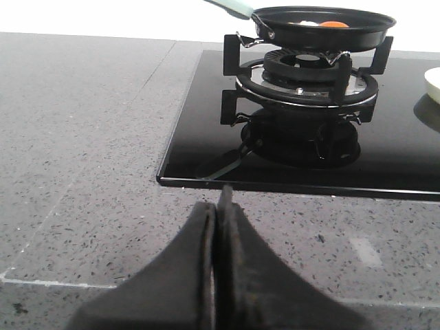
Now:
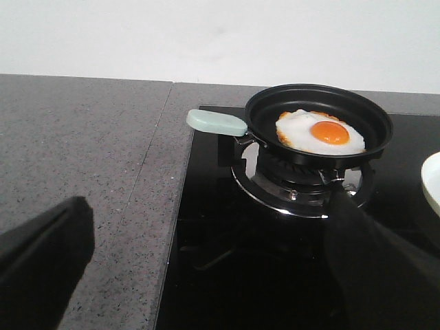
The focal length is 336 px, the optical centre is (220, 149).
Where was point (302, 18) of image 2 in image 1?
out of view
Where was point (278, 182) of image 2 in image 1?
[283, 84]
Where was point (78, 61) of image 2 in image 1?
[84, 19]
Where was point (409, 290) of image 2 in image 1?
on the gripper
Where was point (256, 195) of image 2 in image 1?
[262, 94]
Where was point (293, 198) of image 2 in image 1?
[300, 93]
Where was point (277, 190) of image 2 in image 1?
[283, 90]
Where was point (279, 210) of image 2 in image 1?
[286, 103]
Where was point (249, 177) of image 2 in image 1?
[255, 82]
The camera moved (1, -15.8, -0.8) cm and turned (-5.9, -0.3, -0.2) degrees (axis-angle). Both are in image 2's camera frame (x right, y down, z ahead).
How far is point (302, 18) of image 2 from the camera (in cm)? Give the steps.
In image 1: out of view, so can't triangulate
Estimated depth ≈ 59.4 cm
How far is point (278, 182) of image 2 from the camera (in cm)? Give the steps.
In image 1: (283, 84)
Lens distortion: small
Without the rotation = (283, 84) rotated by (5.9, 0.3, 0.2) degrees = (287, 47)
Shift in y = 47 - 182 = -135 px
Pixels from centre = 47 - 149 = -102 px
Depth = (focal length · move down - pixels from centre · move ahead) / shift = (336 · (-15.8) - (-102) · (-0.8)) / (-135) = (-5308.8 - 81.6) / (-135) = -5390.4 / (-135) = 39.9 cm
